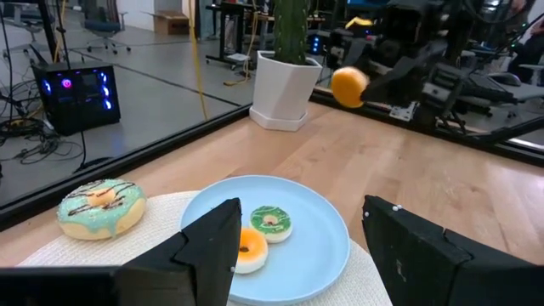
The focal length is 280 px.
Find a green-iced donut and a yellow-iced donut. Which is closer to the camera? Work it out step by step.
Green-iced donut: pixel (269, 219), depth ~ 32.0 cm
Yellow-iced donut: pixel (252, 252), depth ~ 27.5 cm
Compare the depths: 27.5 < 32.0
Answer: yellow-iced donut
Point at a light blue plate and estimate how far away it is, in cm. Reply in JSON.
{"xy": [307, 259], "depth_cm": 29.6}
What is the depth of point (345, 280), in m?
0.280
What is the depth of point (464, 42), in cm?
40.0
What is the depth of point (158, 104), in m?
2.773
